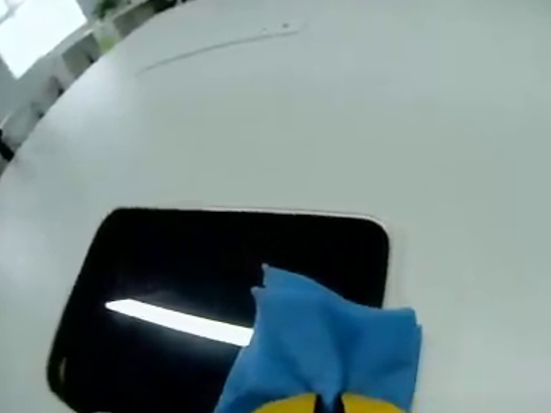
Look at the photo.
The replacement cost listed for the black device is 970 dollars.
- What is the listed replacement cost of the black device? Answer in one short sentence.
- The listed replacement cost is 970 dollars.
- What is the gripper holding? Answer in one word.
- Cloth
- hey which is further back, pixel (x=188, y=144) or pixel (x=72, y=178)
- pixel (x=72, y=178)
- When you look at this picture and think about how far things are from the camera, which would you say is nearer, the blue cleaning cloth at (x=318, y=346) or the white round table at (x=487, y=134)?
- the blue cleaning cloth
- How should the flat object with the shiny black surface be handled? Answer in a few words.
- Gently, without pressing hard or scratching it.
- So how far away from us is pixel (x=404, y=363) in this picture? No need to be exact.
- 99 mm
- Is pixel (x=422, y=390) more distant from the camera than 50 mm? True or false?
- true
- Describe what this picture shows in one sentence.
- A gripper with yellow tips holds a blue cloth over a flat device with a shiny black surface on a white table.
